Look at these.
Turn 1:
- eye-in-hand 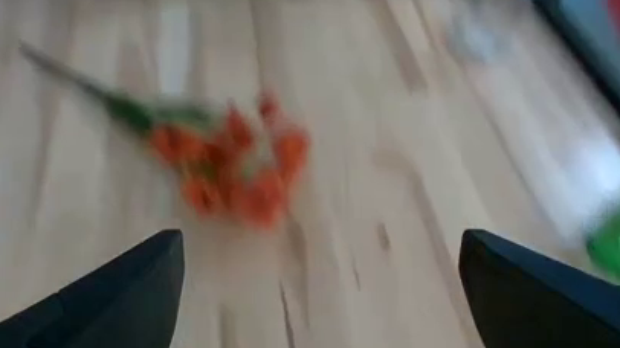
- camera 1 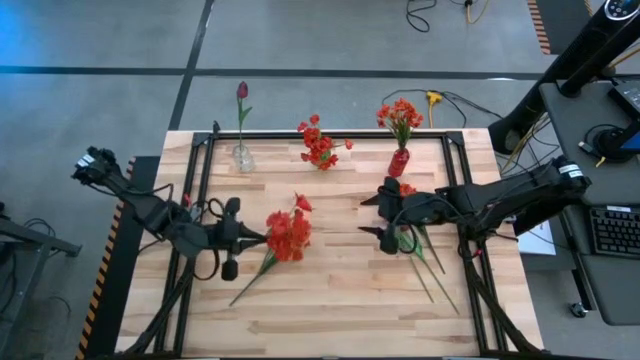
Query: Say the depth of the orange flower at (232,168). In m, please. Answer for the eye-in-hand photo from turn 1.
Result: approximately 0.368 meters
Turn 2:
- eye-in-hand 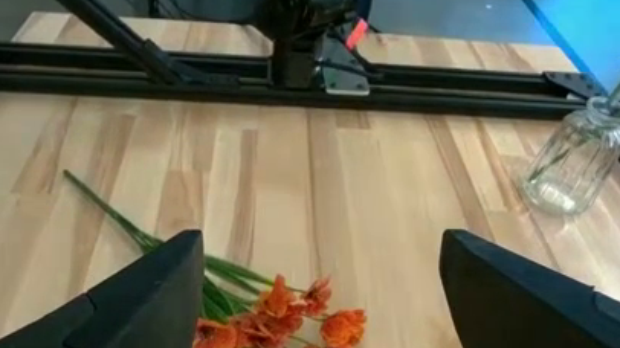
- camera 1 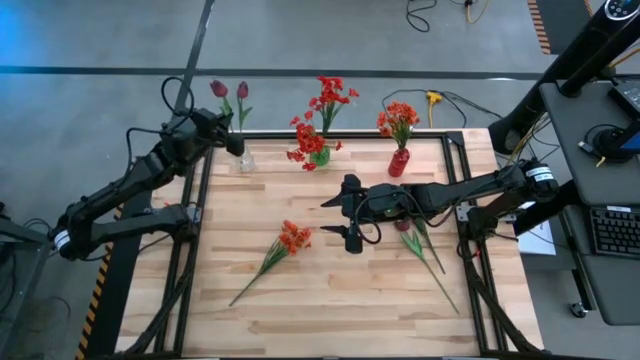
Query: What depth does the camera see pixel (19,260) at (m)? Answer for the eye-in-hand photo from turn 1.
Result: approximately 0.332 meters
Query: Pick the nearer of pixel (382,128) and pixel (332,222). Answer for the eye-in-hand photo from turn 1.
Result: pixel (332,222)
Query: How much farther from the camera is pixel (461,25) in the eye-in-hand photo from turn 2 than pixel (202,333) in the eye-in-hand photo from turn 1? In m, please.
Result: 2.305 meters
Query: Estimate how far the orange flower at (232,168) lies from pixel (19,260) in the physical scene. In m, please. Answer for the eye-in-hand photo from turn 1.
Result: approximately 0.161 meters
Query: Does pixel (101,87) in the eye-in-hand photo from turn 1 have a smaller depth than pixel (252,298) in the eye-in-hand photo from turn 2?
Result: nope
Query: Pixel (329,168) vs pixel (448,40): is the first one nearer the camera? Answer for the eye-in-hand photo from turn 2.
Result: yep
